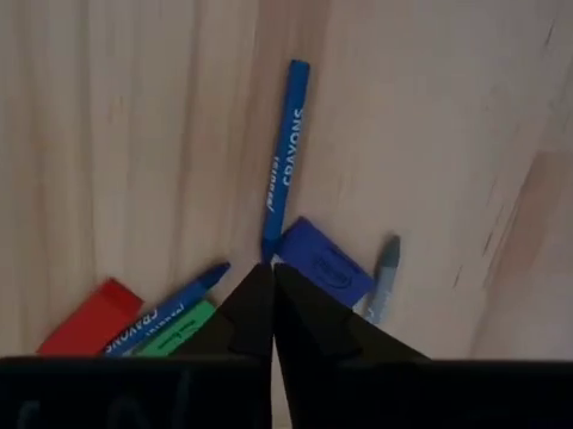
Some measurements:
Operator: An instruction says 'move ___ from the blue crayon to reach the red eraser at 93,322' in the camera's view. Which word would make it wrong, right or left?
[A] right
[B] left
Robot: A
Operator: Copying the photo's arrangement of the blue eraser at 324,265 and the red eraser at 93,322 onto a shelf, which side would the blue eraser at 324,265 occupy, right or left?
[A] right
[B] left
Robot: A
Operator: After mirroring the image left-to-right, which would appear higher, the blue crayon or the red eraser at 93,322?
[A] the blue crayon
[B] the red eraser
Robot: A
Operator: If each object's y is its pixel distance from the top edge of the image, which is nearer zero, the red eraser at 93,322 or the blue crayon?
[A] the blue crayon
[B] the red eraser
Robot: A
